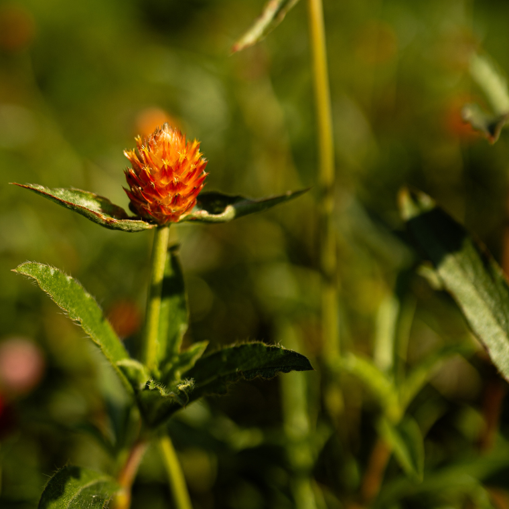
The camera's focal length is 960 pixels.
Tip to tip, the green leaf @ (92,207) measures about 4 centimetres.
The span of the spiky orange bract @ (165,175) from edge to edge is 2 centimetres.
The green stem @ (325,178) sits 29 centimetres from the camera.
Physically, the pair of leaves at stem node @ (175,362) is about 8 centimetres in length.
